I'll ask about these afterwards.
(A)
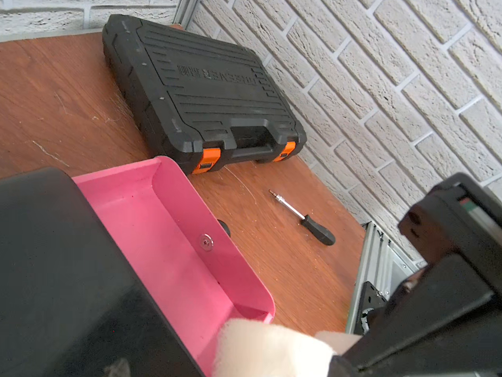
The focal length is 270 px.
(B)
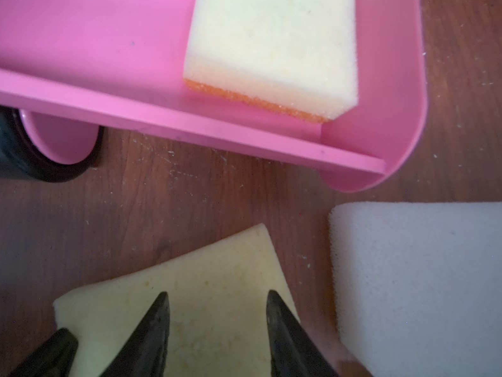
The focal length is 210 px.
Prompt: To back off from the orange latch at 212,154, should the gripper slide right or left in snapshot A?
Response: Right

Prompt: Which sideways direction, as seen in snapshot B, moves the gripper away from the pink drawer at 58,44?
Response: Right

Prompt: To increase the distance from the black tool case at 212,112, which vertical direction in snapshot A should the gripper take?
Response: Down

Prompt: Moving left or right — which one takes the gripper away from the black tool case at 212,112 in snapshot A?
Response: Right

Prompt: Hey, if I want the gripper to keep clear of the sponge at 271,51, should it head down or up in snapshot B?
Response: Down

